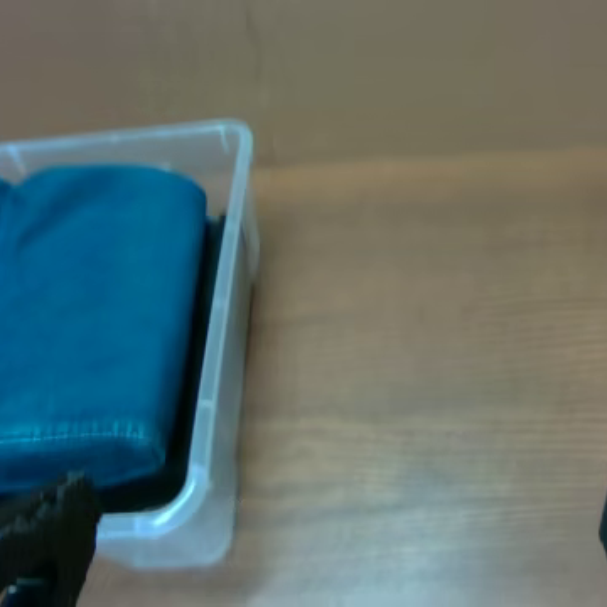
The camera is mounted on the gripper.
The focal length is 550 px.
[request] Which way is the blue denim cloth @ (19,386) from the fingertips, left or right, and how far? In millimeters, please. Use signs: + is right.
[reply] -214
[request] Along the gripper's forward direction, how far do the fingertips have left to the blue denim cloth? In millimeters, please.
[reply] 223
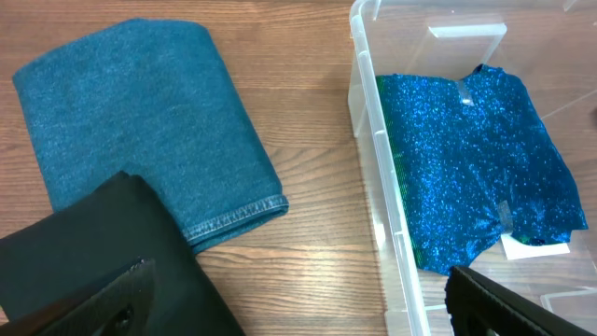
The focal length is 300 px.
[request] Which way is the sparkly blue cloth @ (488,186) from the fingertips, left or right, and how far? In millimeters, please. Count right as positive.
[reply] 206
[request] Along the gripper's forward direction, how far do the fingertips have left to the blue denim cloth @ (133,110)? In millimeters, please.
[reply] 260
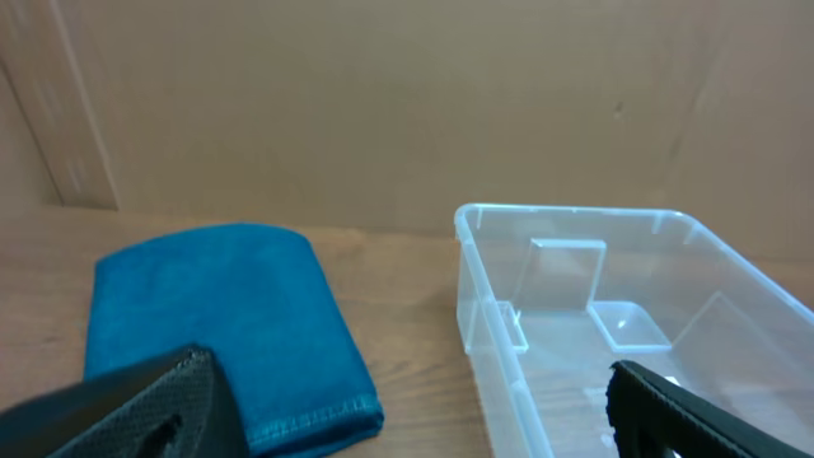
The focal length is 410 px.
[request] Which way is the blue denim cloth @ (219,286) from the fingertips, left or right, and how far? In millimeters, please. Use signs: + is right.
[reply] -198
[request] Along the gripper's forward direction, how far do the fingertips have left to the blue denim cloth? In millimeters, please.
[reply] 288
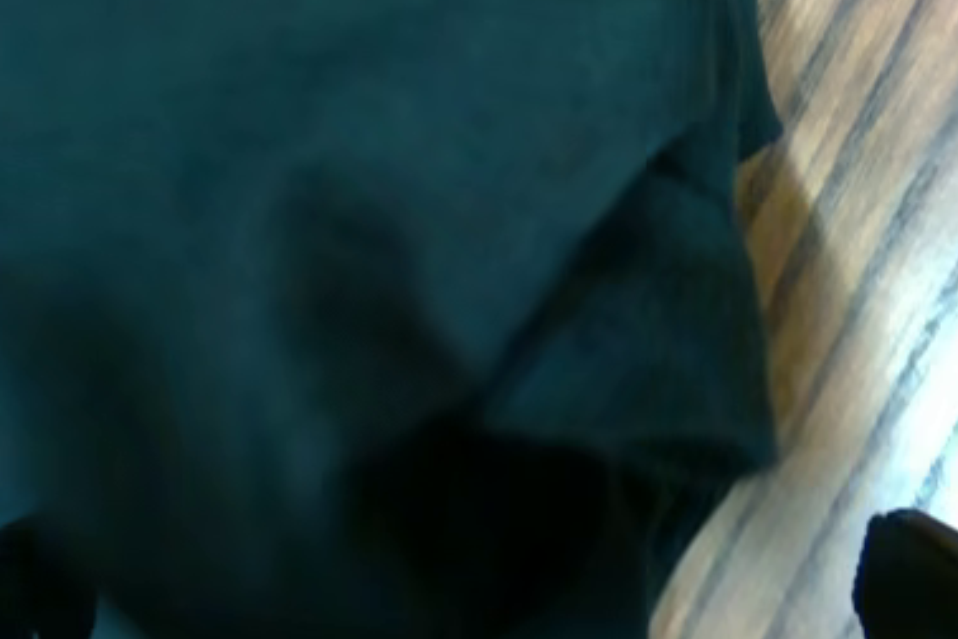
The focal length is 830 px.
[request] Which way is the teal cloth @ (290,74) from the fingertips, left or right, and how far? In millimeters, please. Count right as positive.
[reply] -28
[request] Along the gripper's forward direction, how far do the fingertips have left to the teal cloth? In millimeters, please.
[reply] 52
